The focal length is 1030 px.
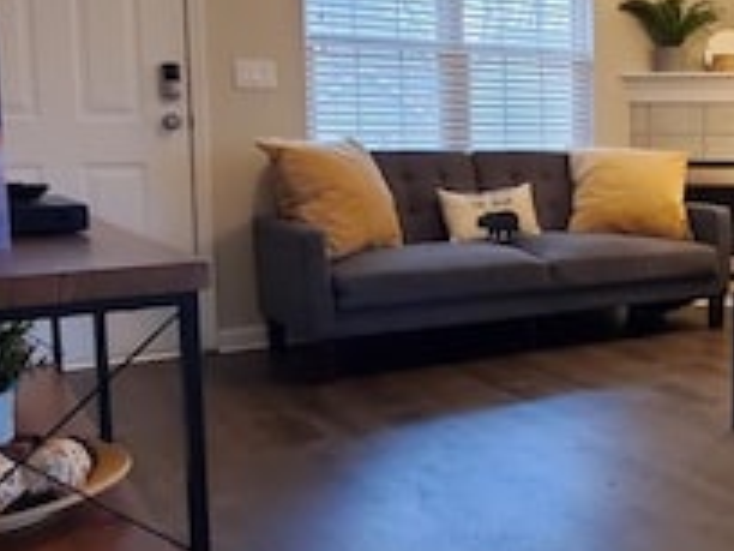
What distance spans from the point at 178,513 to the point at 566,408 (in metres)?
1.23

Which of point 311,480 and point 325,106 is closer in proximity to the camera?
point 311,480

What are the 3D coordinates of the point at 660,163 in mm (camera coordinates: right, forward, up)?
(1326, 4530, 508)

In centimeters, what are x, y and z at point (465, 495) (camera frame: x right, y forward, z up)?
(25, 258, -54)

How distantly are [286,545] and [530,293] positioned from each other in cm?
184

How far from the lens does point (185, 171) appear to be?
14.3 ft

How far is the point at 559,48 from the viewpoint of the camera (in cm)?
499

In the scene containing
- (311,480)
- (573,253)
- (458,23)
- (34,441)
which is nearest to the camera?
(34,441)

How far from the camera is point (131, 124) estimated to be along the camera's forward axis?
168 inches

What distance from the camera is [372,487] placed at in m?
2.70

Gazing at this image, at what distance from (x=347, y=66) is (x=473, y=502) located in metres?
2.55

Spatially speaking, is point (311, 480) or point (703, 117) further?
point (703, 117)

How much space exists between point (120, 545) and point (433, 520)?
1.25 metres

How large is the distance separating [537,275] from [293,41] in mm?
1448

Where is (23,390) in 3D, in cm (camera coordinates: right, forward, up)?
(-60, 217, -21)

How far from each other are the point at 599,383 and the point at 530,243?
0.88m

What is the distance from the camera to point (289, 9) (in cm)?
444

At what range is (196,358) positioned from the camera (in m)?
1.13

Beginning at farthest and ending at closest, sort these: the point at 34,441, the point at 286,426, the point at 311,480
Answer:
the point at 286,426 → the point at 311,480 → the point at 34,441

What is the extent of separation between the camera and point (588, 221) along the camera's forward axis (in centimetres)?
453

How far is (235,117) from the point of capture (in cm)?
441

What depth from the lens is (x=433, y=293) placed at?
12.5 ft

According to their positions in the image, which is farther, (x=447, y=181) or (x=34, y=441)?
(x=447, y=181)
